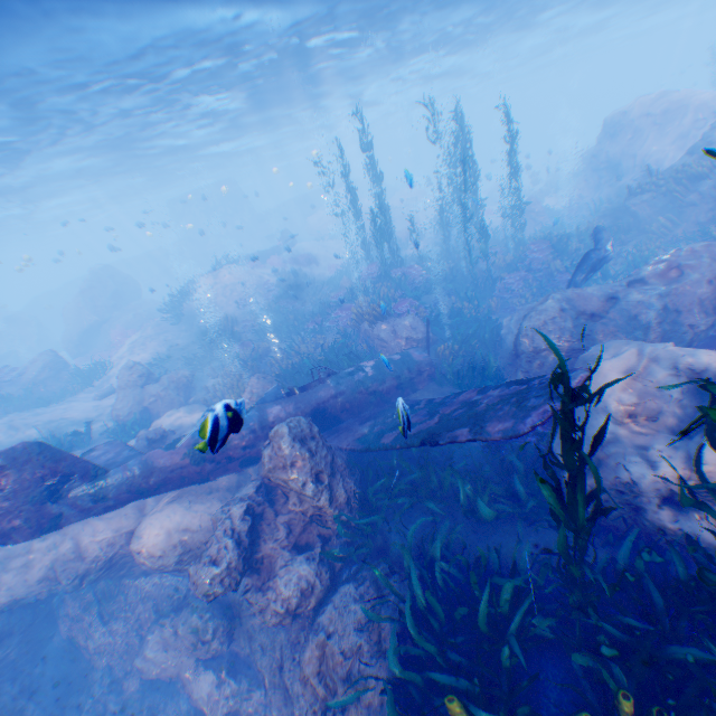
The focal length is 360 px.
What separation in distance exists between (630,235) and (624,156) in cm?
992

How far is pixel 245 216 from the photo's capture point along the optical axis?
153 feet

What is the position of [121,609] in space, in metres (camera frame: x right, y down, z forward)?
(-6.35, 6.74, 9.60)

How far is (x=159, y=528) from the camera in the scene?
7695mm

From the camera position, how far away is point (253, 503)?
7285mm

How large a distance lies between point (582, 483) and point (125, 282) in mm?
39185

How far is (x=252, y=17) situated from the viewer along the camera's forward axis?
13938 mm

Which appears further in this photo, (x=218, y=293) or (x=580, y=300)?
(x=218, y=293)

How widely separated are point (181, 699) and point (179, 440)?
7136mm

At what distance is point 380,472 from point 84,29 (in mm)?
16457

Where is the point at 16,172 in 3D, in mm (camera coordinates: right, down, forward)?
(-21824, -11823, 22859)

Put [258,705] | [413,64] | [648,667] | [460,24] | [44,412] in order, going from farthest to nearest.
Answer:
[413,64]
[460,24]
[44,412]
[258,705]
[648,667]

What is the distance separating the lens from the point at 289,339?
60.9 ft

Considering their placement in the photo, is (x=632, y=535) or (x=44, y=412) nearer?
(x=632, y=535)

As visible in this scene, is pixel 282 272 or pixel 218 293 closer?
pixel 218 293

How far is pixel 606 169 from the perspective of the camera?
905 inches

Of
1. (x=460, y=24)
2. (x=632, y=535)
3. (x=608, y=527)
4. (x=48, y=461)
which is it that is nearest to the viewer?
(x=632, y=535)

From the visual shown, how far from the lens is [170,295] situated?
23516 mm

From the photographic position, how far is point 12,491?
264 inches

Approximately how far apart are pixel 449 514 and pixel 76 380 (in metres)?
23.0

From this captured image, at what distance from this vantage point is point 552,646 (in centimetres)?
448

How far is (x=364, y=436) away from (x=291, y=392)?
2554 mm

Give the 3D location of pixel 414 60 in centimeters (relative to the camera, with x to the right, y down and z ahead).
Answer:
(426, -2241, 2702)
